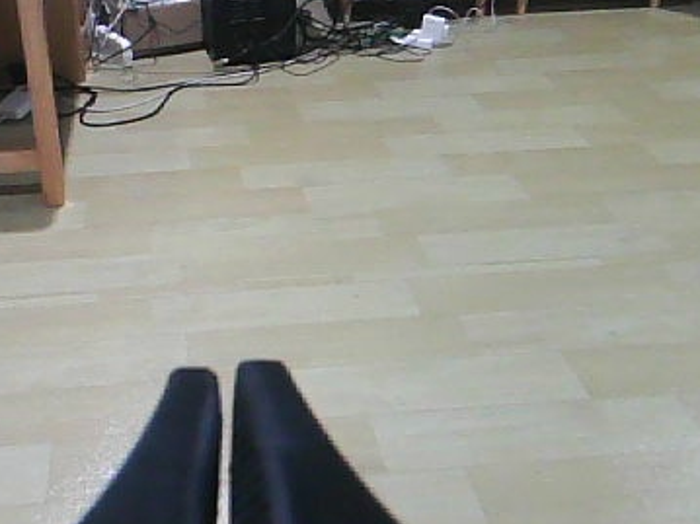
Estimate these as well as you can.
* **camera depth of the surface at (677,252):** 6.4 ft.
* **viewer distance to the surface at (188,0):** 9.3 ft.
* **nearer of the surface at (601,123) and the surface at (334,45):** The surface at (601,123).
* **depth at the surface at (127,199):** 6.8 ft.
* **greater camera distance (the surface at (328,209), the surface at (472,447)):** The surface at (328,209).
